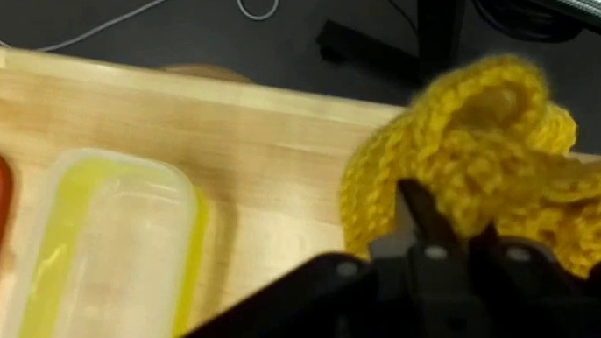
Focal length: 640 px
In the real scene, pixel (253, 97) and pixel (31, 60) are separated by 19.7 centimeters, point to point.
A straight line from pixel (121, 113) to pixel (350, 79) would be 102.1 centimeters long.
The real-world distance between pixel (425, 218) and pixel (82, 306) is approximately 42.6 centimeters.
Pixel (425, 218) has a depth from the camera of 14.6 centimeters.
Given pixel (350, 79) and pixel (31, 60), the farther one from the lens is pixel (350, 79).
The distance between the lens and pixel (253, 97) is 51.6 centimeters.
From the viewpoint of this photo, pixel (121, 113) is 53.4 centimeters away.
